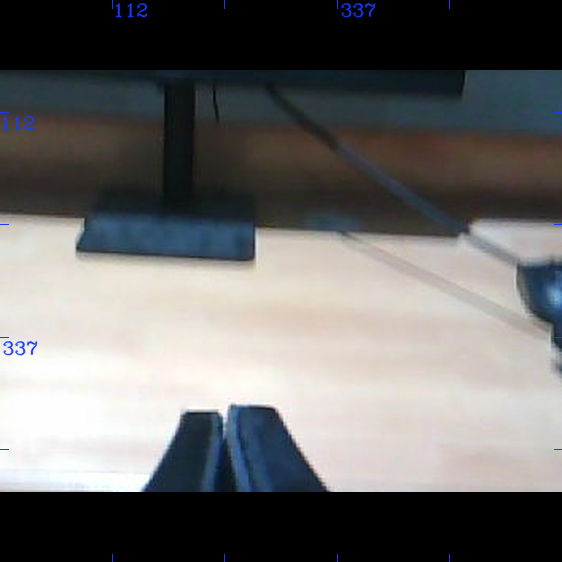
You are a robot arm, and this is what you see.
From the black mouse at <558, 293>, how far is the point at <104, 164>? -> Roughly 20.3 in in a straight line.
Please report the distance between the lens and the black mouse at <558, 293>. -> The camera is 27.1 in from the black mouse at <558, 293>.
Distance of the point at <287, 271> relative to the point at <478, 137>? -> It comes to 13.1 in.
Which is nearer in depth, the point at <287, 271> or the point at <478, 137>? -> The point at <287, 271> is in front.
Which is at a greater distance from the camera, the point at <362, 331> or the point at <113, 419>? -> The point at <362, 331> is further.
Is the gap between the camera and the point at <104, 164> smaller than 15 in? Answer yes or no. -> No.
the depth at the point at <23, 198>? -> It's 34.6 in away.
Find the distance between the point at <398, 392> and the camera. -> Maybe 22.5 in.
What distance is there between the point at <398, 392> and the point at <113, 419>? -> Just about 8.0 in.
